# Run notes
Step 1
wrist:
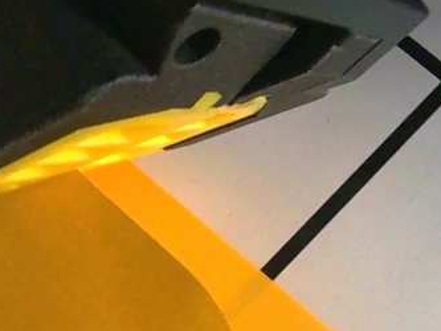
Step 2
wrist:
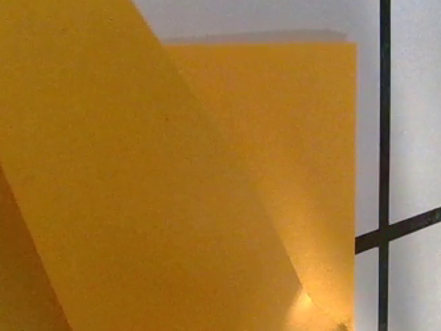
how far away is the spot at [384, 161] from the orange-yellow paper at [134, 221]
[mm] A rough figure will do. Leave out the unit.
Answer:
66
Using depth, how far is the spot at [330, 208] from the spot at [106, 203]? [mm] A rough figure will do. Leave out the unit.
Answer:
52
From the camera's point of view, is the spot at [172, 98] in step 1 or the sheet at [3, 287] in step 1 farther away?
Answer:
sheet at [3, 287] in step 1
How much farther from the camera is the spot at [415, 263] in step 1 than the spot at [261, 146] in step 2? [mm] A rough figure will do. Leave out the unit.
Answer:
28
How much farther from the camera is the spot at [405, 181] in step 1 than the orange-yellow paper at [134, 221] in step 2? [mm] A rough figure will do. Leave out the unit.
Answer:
53
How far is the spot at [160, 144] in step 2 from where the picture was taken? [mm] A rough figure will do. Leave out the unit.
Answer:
72
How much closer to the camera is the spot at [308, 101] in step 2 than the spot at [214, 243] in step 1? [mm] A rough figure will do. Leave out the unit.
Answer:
28
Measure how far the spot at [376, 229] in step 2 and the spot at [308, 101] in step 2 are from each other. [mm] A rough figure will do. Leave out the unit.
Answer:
37
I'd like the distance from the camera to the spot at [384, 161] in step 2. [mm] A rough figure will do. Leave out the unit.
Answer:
116
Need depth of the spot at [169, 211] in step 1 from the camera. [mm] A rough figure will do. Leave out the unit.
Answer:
129
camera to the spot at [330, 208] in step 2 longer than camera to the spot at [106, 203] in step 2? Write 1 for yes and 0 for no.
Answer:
1
